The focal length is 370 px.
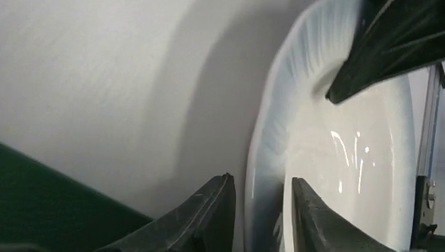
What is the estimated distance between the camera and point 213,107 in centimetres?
16.5

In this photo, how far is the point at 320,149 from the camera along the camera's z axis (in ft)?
0.70

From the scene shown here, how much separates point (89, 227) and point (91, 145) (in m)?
0.03

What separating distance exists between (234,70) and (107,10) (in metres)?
0.07

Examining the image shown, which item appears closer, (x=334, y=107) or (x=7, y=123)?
(x=7, y=123)

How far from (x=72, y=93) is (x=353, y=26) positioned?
14.0 centimetres

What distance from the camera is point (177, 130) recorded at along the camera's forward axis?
0.15m

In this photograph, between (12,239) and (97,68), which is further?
(97,68)

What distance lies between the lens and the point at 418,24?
0.18 metres

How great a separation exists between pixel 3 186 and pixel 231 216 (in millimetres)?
80

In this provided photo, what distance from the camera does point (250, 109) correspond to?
0.603ft

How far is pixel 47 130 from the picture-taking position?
11.4 cm

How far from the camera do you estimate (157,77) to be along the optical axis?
0.472 ft

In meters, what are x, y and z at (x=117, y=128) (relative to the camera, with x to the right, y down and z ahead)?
(-0.035, 0.001, 0.130)

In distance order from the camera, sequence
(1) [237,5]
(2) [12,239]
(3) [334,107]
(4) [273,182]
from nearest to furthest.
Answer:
(2) [12,239] < (4) [273,182] < (1) [237,5] < (3) [334,107]

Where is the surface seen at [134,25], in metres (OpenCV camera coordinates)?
(-0.031, -0.036, 0.138)

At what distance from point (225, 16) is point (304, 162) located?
0.09m

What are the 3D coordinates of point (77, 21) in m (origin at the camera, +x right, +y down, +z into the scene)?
(-0.045, -0.032, 0.123)

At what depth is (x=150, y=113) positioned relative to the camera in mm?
140

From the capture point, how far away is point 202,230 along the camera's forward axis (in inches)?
3.68

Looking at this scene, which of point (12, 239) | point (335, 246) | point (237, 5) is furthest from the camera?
point (237, 5)

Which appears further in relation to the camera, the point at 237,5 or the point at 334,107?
the point at 334,107

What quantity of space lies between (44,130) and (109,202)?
0.03 m
